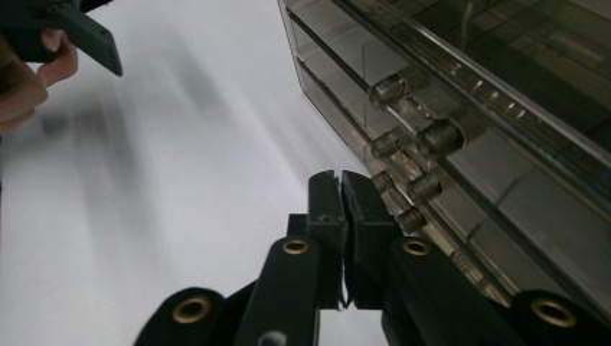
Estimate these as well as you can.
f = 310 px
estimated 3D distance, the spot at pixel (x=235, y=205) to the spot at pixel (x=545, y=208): 16.3 centimetres.
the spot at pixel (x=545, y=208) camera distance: 8.1 centimetres.
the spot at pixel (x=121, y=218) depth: 21.6 centimetres.
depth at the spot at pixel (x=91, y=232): 21.4 centimetres.
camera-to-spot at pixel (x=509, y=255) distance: 9.1 centimetres.
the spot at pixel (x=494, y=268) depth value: 9.8 centimetres.
